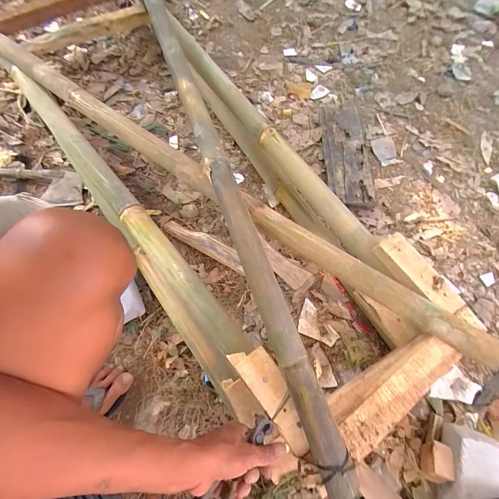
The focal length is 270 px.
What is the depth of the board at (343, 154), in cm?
79.7
